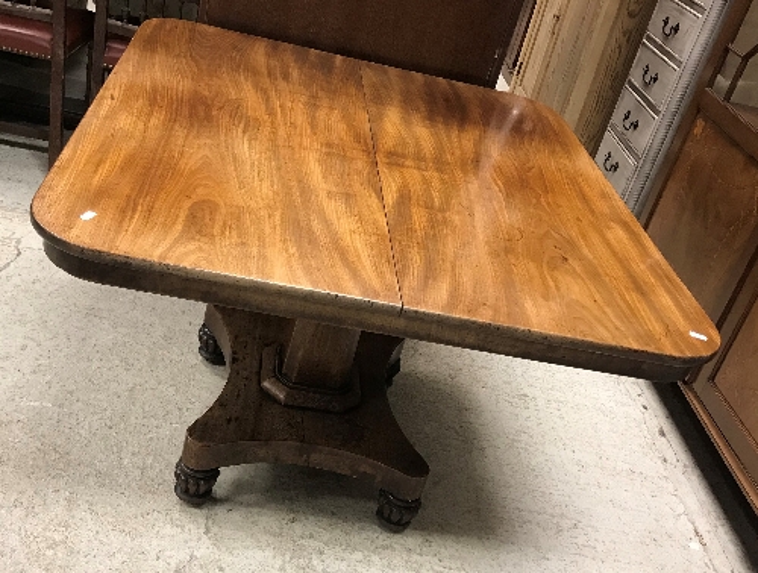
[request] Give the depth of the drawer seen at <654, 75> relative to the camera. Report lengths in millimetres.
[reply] 3851 mm
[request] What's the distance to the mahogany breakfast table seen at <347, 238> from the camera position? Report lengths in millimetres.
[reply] 2036 mm
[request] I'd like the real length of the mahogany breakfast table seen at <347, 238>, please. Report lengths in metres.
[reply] 1.281 m
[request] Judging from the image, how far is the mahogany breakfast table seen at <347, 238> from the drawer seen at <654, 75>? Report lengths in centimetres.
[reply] 213.3 cm
